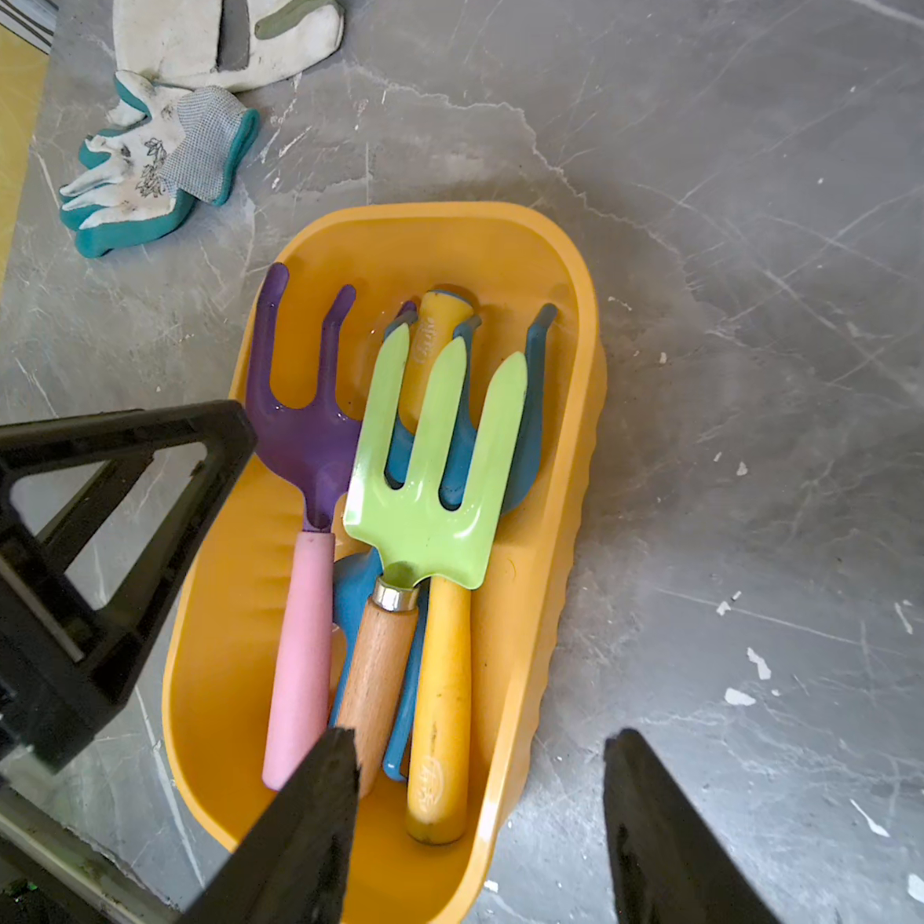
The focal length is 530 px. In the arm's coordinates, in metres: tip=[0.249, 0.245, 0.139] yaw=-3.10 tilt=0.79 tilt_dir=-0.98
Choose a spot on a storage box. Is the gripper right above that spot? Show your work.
Storage box: pixel (222, 633)
Going straight down, the gripper lands at: (627, 652)
Gap right in the image ≈ -0.174 m
Gap up in the image ≈ 0.000 m
Image right, in the arm's axes = (cos(yaw), sin(yaw)) = (cos(-3.10), sin(-3.10)) = (-0.999, -0.042)
Image up, in the arm's axes = (-sin(yaw), cos(yaw)) = (0.042, -0.999)
Move = gap right · image right + gap up · image up = -0.174 · (-0.999, -0.042) + 0.000 · (0.042, -0.999) = (0.174, 0.007) m
Target = tip + move = (0.249, 0.245) + (0.174, 0.007) = (0.423, 0.252) m
Distance to move = √(0.174² + 0.007²) = 0.174 m
Lined up (within 0.02 m)? 0.174 ≥ 0.02, so no
